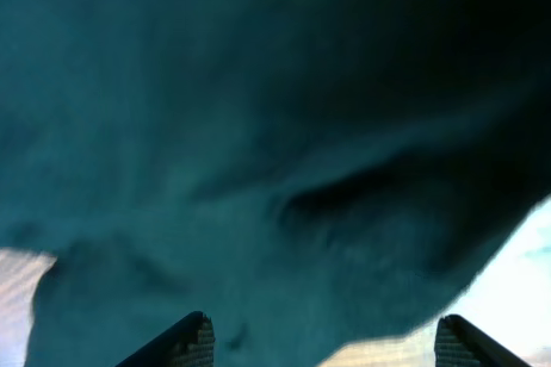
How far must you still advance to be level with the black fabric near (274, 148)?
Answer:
approximately 2.0in
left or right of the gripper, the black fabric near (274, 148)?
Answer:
left
